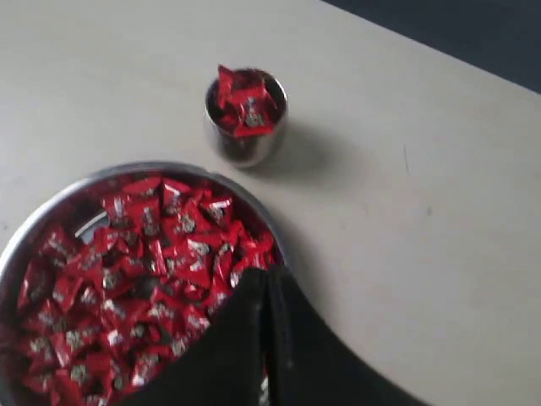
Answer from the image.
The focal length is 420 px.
Need depth of the surface at column 468, row 277 from the camera. Answer in inches. No need to be exact. 15
the depth at the surface at column 149, row 98? Answer in inches. No need to be exact. 16
The surface at column 207, row 206 and the surface at column 461, row 116: which is further from the camera? surface at column 461, row 116
Depth reading at the surface at column 169, row 41? Answer in inches. No need to be exact. 17
Which is closest to the camera between the surface at column 349, row 236 and the surface at column 35, row 368? surface at column 35, row 368
what is distance between the surface at column 468, row 277 and the surface at column 35, row 368
Answer in inches. No need to be exact. 14
Distance of the surface at column 349, row 236 relative to the surface at column 461, row 116? Answer in inches. No need to be exact. 7
